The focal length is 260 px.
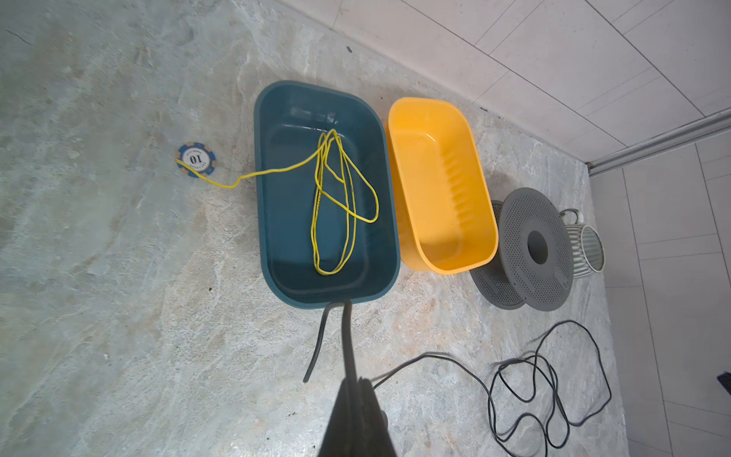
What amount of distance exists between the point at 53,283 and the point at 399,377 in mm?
390

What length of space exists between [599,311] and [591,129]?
40.9cm

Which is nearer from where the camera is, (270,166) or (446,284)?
(270,166)

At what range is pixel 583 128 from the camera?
0.62 meters

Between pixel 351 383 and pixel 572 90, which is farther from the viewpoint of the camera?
pixel 572 90

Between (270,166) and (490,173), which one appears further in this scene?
(490,173)

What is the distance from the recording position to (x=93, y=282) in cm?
24.5

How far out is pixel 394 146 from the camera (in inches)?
13.39

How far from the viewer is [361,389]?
83mm

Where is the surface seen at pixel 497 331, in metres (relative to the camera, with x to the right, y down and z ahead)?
(0.259, 0.146, 0.455)

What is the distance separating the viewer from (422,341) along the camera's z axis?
386mm

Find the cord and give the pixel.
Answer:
[343, 189]

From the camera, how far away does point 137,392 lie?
244 mm

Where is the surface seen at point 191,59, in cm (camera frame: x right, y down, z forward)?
(-20.0, -21.4, 31.8)

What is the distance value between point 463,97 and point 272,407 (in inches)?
24.95

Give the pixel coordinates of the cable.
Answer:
[436,357]

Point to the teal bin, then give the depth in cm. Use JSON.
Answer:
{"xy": [389, 245], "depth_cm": 32.6}

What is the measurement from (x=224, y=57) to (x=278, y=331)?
337 mm

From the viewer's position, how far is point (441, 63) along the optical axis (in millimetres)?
489

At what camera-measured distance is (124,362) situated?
24.4cm
